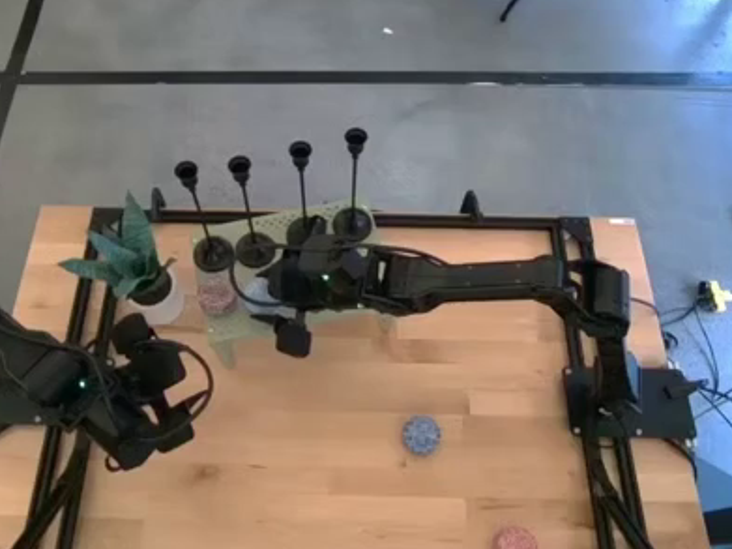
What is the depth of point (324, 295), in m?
0.841
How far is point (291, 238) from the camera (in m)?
0.890
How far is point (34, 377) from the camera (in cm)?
64.2
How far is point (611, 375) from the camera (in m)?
0.889
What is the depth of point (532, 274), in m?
0.712
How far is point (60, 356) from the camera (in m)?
0.653
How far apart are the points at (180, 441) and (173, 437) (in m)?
0.011
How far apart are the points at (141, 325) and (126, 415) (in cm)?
16.2
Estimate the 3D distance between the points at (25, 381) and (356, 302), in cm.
41.9
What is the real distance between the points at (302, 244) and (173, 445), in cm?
33.6
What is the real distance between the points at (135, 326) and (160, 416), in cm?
12.4
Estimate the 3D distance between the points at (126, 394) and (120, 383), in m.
0.016
